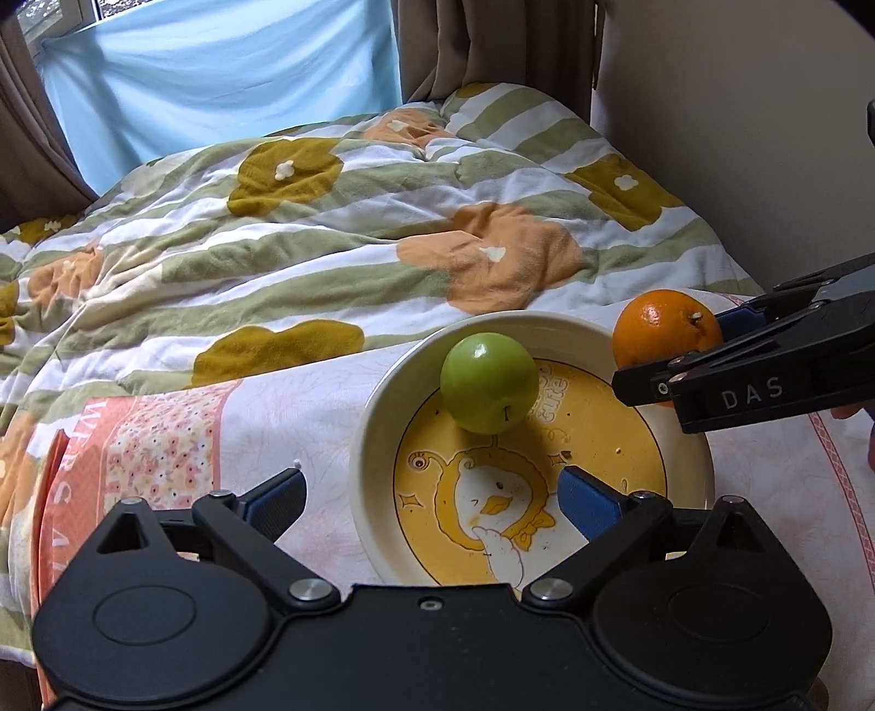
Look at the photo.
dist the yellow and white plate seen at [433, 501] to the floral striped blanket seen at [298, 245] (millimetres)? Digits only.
546

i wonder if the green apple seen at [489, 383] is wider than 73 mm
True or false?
false

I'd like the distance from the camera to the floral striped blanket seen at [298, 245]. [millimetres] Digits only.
624

